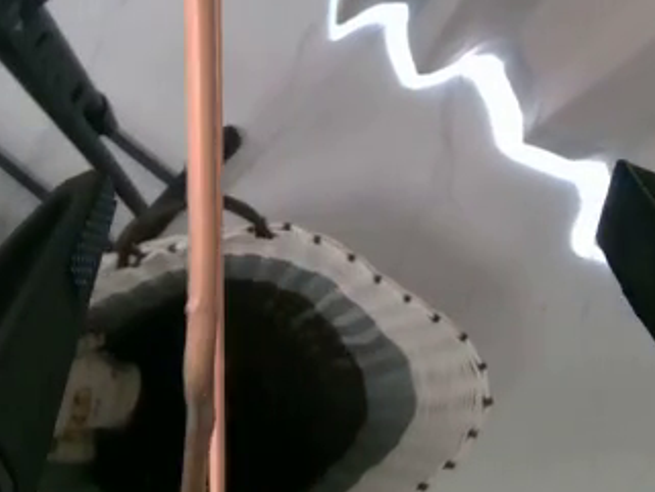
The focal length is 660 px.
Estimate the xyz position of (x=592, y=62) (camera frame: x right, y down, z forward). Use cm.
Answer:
(35.0, -24.4, 86.9)

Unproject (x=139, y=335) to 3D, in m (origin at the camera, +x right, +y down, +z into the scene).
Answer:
(-0.269, 0.127, 0.947)

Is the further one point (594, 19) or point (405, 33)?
point (405, 33)

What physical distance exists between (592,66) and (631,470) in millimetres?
660

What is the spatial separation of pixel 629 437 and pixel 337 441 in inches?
20.36

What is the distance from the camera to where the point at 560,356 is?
1114 millimetres

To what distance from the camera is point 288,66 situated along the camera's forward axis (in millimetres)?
1118

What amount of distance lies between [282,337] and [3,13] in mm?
686

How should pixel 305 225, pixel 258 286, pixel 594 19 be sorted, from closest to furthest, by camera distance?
pixel 594 19
pixel 258 286
pixel 305 225

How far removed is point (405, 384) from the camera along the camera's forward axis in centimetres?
77.4

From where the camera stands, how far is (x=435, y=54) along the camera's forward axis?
1058 mm

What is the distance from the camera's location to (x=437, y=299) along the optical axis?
3.645ft

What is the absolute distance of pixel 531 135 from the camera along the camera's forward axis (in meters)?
1.10

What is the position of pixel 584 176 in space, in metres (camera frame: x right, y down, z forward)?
(0.435, -0.120, 1.128)

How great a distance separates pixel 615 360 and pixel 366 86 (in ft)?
2.03

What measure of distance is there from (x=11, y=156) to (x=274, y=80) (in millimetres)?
452

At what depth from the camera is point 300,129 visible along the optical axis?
1.11 meters

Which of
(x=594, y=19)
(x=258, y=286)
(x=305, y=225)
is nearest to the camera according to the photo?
(x=594, y=19)

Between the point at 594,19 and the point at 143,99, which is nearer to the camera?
the point at 594,19

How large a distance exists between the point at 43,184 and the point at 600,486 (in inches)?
40.24

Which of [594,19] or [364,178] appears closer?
[594,19]

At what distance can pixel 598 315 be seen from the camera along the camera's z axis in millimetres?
1127

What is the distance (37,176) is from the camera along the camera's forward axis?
105.8cm
